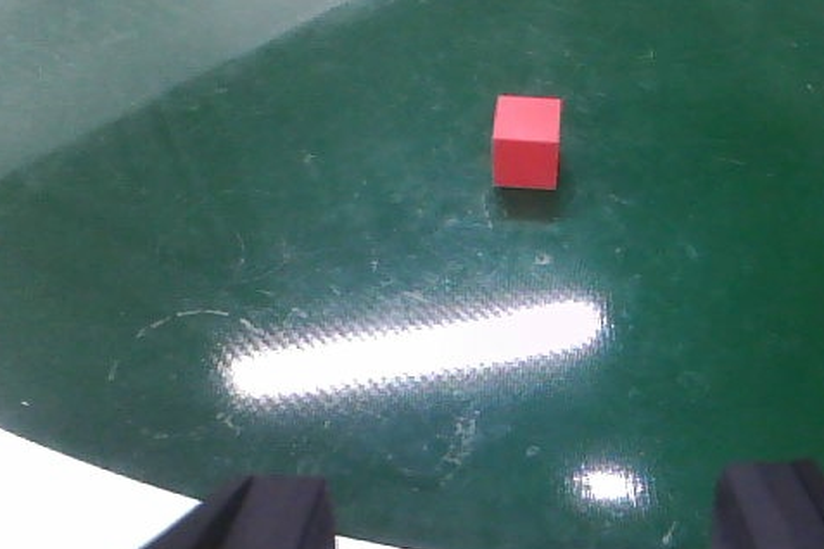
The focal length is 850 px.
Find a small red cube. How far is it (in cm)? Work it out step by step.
Pixel: (529, 121)
Edge pixels: (524, 186), (528, 97)
Span in the image = √((528 - 524)² + (186 - 97)²) = 89 px
Real span ≈ 4.7 cm
Distance = focal length × real span / span in the image = 850 × 4.7 / 89 = 44.9 cm
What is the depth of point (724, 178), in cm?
46.6
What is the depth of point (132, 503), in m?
0.310
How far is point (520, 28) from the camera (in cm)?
55.0
